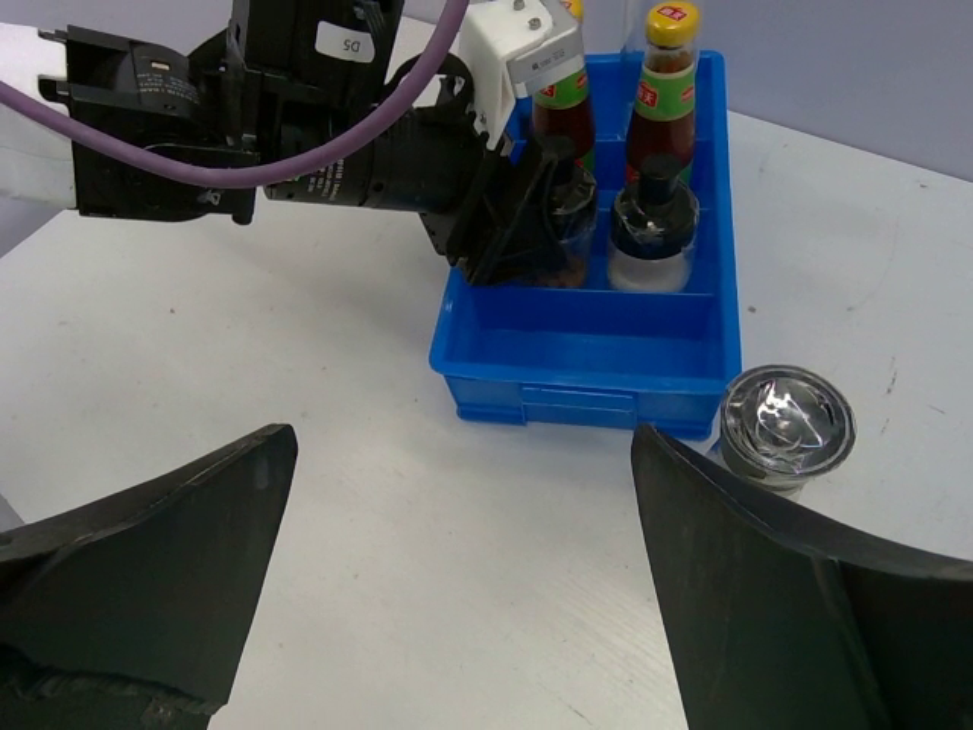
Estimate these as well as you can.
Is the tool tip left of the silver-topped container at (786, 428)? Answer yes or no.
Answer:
Yes
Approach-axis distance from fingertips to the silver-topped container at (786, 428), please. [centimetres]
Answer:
8.2 cm
